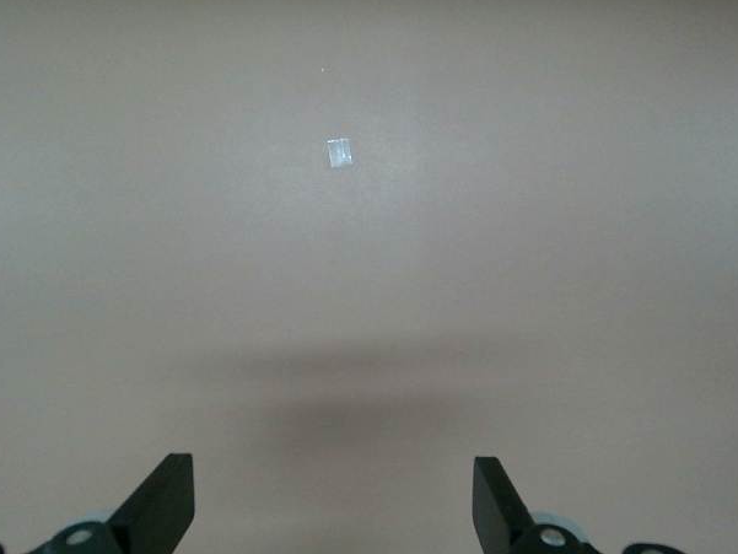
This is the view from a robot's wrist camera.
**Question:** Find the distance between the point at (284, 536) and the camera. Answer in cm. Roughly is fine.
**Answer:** 58

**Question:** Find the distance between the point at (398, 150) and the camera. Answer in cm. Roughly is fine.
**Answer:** 53

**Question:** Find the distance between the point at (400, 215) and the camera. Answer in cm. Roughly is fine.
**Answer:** 54

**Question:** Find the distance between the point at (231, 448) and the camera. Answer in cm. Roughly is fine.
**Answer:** 57

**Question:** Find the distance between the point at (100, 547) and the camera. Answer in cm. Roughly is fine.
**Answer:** 10

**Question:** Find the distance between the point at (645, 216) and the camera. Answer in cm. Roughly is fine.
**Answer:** 55

